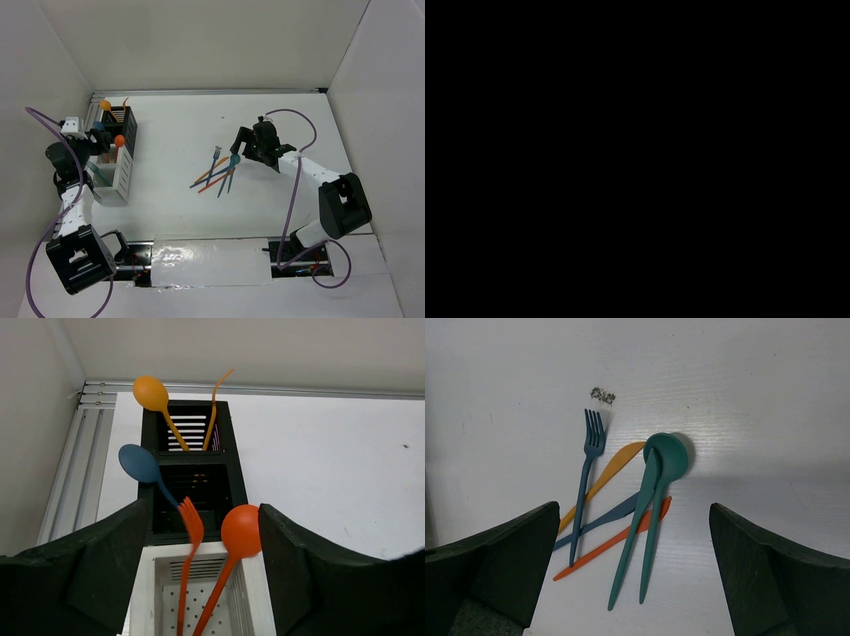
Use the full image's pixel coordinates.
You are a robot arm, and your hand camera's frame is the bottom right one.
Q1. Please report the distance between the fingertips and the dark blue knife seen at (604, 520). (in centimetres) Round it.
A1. approximately 13 cm

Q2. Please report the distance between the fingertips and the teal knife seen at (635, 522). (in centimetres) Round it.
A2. approximately 10 cm

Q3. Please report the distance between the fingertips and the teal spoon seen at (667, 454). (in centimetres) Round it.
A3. approximately 9 cm

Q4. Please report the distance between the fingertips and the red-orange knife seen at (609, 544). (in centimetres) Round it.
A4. approximately 14 cm

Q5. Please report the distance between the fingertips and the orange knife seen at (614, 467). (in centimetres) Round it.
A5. approximately 11 cm

